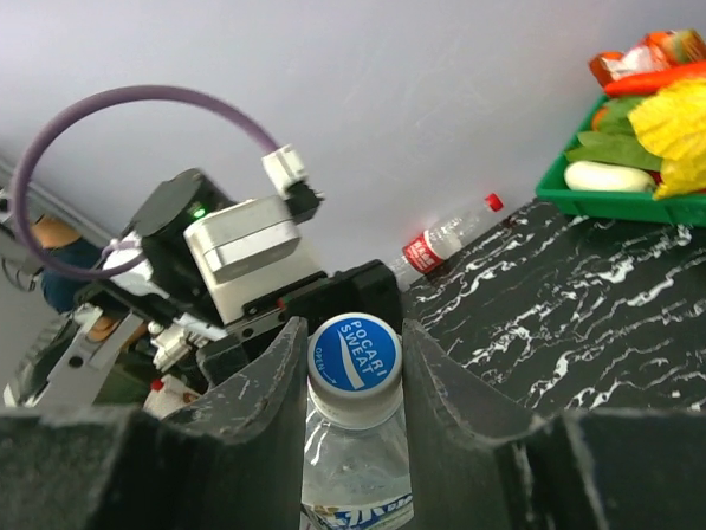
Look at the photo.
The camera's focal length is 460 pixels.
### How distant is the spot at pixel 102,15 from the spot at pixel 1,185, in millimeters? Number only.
324

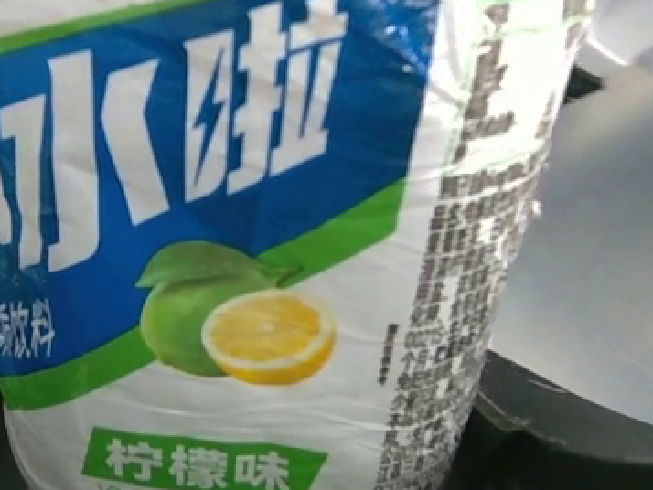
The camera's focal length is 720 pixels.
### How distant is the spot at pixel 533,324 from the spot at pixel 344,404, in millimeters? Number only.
497

